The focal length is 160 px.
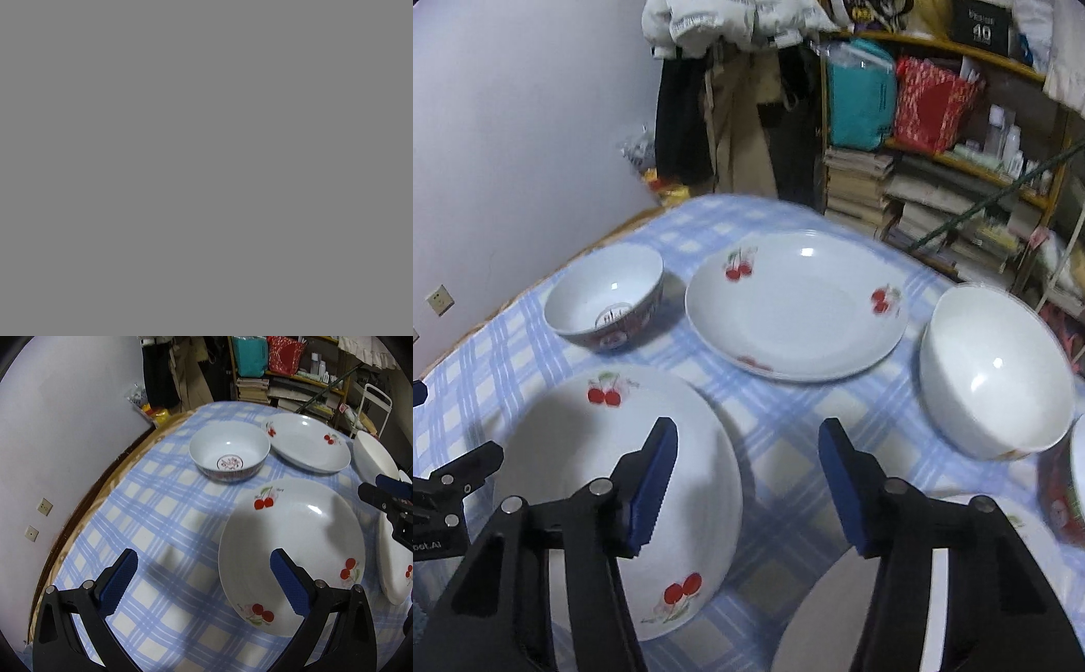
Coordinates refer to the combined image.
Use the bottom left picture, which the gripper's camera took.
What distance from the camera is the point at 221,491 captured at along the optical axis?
0.225m

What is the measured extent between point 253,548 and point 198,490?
0.369ft

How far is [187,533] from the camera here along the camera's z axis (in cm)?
20.1

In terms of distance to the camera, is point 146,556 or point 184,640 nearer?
point 184,640

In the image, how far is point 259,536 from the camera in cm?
18.4

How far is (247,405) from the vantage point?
14.78 inches

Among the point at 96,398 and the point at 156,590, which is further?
the point at 96,398

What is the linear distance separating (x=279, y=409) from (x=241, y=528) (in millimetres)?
372

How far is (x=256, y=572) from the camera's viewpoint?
16.4 cm

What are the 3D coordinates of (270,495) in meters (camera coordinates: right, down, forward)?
(0.085, -0.011, 0.194)

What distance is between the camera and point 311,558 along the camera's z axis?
15.5 centimetres

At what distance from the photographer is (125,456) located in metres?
1.013

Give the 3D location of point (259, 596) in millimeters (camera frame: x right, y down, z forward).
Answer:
(61, 102, 146)

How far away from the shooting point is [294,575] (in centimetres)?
7.0

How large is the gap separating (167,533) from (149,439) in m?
0.349

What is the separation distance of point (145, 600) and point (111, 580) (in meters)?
0.125

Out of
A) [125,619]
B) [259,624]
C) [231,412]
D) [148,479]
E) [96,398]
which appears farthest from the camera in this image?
[96,398]
